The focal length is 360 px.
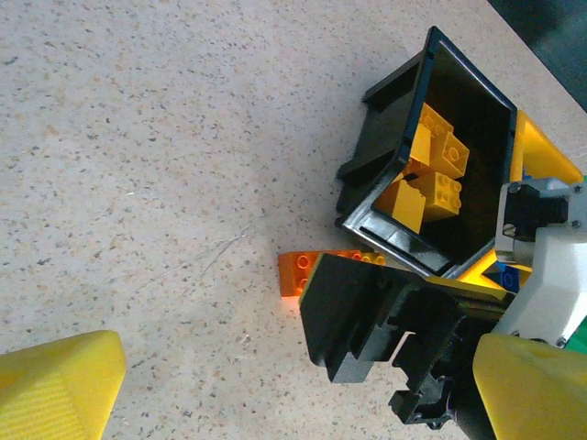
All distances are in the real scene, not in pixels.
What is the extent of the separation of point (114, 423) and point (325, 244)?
0.595 feet

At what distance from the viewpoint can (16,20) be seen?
212mm

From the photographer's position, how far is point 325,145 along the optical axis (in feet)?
1.02

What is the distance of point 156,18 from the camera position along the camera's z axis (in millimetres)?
256

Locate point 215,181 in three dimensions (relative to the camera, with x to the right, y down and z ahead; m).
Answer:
(-0.055, -0.027, 0.253)

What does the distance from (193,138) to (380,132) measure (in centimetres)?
15.3

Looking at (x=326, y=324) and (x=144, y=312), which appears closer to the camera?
(x=326, y=324)

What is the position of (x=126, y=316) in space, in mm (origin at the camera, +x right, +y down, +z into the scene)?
(-98, 57, 208)

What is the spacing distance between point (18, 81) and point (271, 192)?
17.0 centimetres

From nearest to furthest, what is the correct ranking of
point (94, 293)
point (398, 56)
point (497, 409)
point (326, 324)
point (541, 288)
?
point (497, 409), point (541, 288), point (326, 324), point (94, 293), point (398, 56)

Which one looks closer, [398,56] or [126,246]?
[126,246]

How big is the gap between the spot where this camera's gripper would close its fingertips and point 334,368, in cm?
8.6

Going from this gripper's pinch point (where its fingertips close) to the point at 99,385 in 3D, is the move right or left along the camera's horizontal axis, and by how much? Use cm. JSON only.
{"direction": "left", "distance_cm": 4.7}

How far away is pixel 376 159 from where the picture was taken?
0.26 metres

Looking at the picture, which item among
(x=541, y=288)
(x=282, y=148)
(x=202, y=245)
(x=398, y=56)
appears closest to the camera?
(x=541, y=288)

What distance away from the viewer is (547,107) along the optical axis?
0.55m

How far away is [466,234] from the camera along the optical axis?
301 mm

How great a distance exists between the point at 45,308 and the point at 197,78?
180 mm

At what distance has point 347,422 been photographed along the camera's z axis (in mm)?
266

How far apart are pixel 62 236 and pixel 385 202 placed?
230 millimetres

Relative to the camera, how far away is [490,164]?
318mm

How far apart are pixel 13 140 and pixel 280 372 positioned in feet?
0.71

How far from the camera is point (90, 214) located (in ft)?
0.69

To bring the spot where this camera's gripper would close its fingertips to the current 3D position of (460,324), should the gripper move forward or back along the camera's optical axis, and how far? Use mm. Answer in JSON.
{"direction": "forward", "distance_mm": 52}

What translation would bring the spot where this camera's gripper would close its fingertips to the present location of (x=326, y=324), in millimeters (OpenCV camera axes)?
(15, 17, 83)

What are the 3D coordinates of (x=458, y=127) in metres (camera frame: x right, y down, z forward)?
(0.169, -0.094, 0.364)
